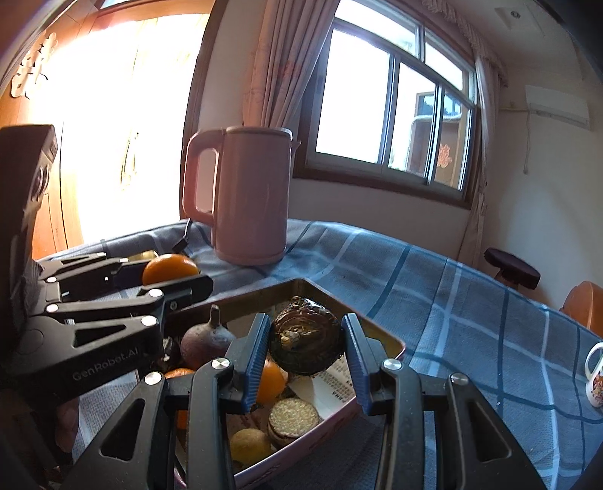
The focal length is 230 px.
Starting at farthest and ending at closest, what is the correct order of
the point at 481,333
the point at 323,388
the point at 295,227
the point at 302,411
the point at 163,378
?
the point at 295,227 → the point at 481,333 → the point at 323,388 → the point at 302,411 → the point at 163,378

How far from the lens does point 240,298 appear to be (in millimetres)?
224

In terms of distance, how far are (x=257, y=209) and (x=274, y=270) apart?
0.340 ft

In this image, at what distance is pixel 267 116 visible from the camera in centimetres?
83.7

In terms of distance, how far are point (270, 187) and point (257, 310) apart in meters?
0.203

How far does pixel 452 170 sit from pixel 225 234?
213.8 cm

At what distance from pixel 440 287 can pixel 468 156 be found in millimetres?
2122

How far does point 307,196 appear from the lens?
46.01 inches

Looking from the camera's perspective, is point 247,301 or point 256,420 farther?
point 247,301

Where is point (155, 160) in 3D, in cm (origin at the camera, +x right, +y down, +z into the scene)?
(-70.0, -47.2, 85.5)

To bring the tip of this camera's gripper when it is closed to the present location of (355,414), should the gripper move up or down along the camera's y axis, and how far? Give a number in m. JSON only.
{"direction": "down", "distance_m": 0.083}

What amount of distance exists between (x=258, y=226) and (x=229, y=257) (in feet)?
0.237

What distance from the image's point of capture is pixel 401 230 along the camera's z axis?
153.0cm

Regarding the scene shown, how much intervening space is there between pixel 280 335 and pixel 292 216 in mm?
1114

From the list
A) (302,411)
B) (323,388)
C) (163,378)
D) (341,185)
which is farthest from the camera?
(341,185)

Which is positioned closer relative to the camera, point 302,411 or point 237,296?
point 302,411

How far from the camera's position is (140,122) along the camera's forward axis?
0.741 m

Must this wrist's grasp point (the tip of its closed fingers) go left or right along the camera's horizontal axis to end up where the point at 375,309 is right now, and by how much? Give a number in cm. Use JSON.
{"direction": "right", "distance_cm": 9.7}

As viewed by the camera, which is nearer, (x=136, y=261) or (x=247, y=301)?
(x=136, y=261)

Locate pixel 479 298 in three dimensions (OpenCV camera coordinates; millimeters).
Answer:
(278, 61, 286)

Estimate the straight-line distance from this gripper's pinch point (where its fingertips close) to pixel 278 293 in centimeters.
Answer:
13.3

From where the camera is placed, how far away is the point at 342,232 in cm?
43.8

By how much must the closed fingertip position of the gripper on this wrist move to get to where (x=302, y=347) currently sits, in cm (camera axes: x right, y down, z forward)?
(-0.2, 0.3, -3.0)

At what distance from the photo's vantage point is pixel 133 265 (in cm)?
12.9

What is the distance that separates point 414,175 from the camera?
1481 mm

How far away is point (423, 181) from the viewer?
1544 millimetres

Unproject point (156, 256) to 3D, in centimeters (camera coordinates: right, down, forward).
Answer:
(-25.7, -0.6, 34.4)
